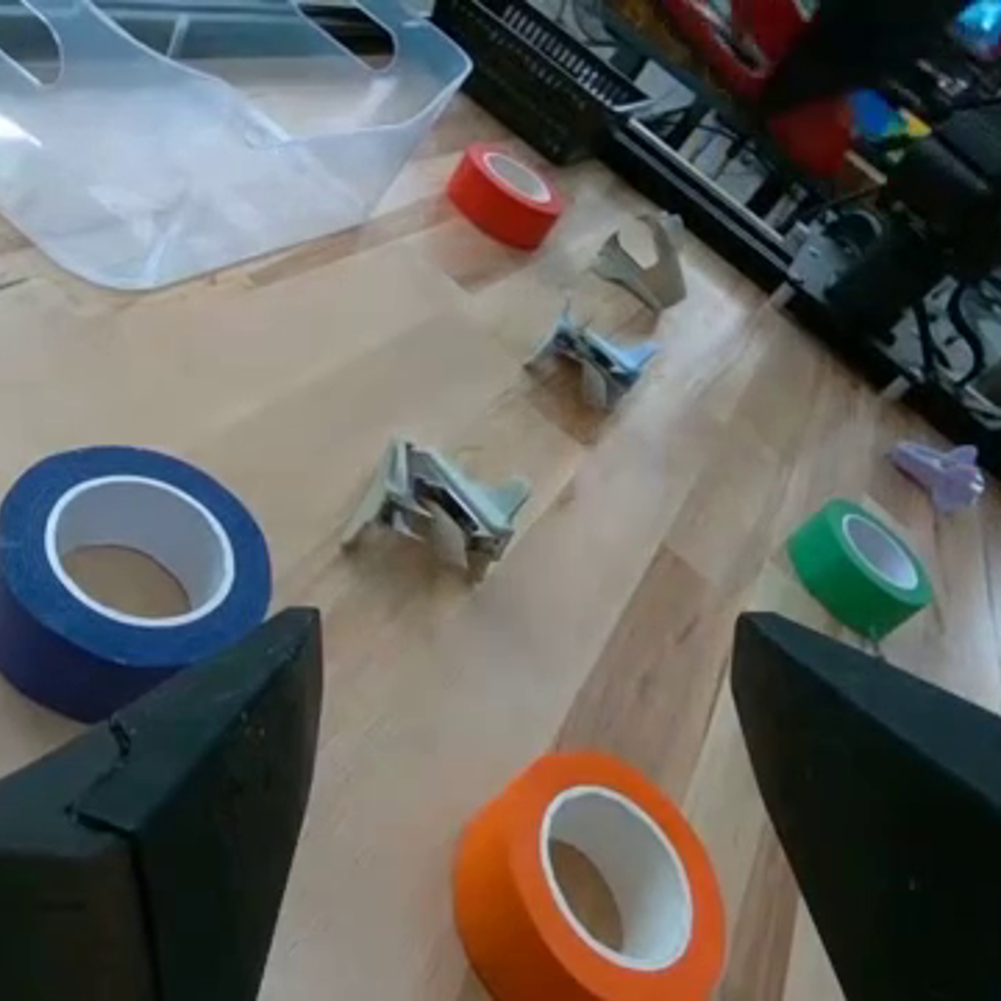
Question: Suppose a detector swapped the horizontal pixel positions of the green tape roll seen at (860,568) and the purple-blue tape roll seen at (87,654), with x growing rightward. Would the x-value it gives the purple-blue tape roll seen at (87,654) be too large or too small?
Answer: too large

Question: If someone at the camera is told to take the leftmost of the two, which do they pick, the green tape roll seen at (860,568) or the orange-red tape roll seen at (582,802)?
Answer: the orange-red tape roll

Question: Explaining to a person looking back at the camera: is the purple-blue tape roll seen at (87,654) on their left or right relative to the orange-red tape roll seen at (582,802)?
Answer: right

Question: Suppose the green tape roll seen at (860,568) and the purple-blue tape roll seen at (87,654) were shifted, keeping their distances from the camera, so it looked straight through both. Which would be in front, the green tape roll seen at (860,568) or the purple-blue tape roll seen at (87,654)?
Answer: the purple-blue tape roll

